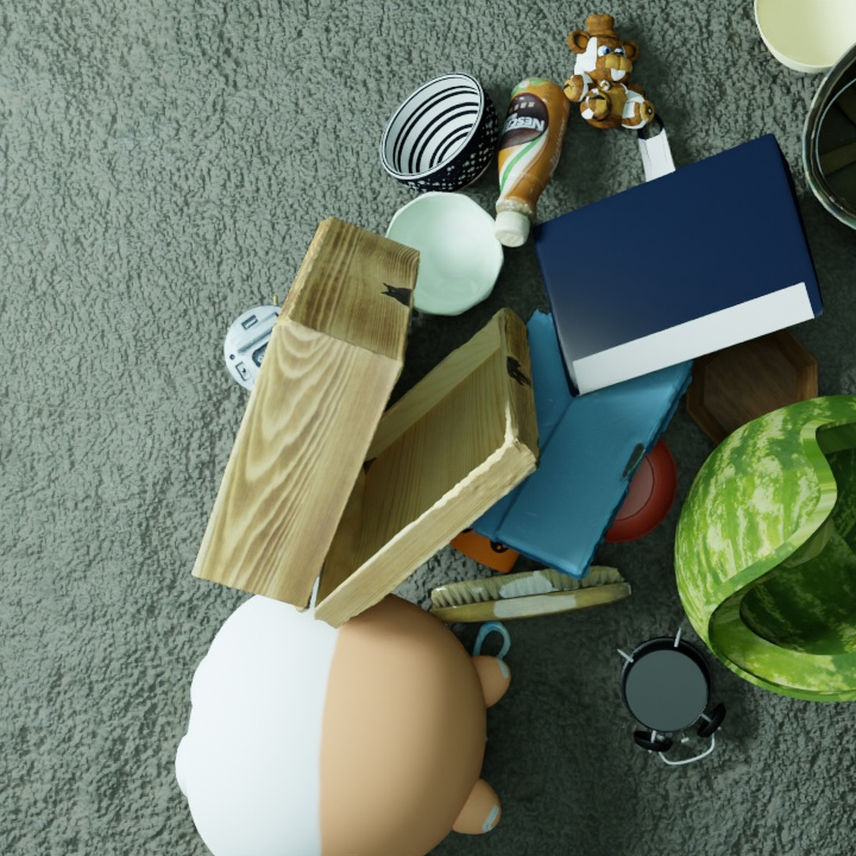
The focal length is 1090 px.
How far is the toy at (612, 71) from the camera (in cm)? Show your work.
Opposite edges: (607, 14), (607, 128)
True size parallel to the image plane ≈ 11.0 cm
Size in pixels = 128 - 14 = 114 px
Depth = focal length * true size / size in pixels = 1090 * 11.0 / 114 = 105.2 cm
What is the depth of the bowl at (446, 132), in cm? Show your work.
Opposite edges: (382, 133), (499, 133)
True size parallel to the image plane ≈ 11.3 cm
Size in pixels = 499 - 382 = 117 px
Depth = focal length * true size / size in pixels = 1090 * 11.3 / 117 = 105.3 cm
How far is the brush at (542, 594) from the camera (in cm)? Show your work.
Opposite edges: (429, 608), (627, 581)
True size parallel to the image plane ≈ 19.1 cm
Size in pixels = sqrt((627 - 429)^2 + (608 - 581)^2) = 200 px
Depth = focal length * true size / size in pixels = 1090 * 19.1 / 200 = 104.1 cm
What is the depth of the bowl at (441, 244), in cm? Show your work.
Opposite edges: (424, 193), (471, 308)
True size parallel to the image plane ≈ 12.1 cm
Size in pixels = sqrt((471 - 424)^2 + (308 - 193)^2) = 124 px
Depth = focal length * true size / size in pixels = 1090 * 12.1 / 124 = 106.4 cm
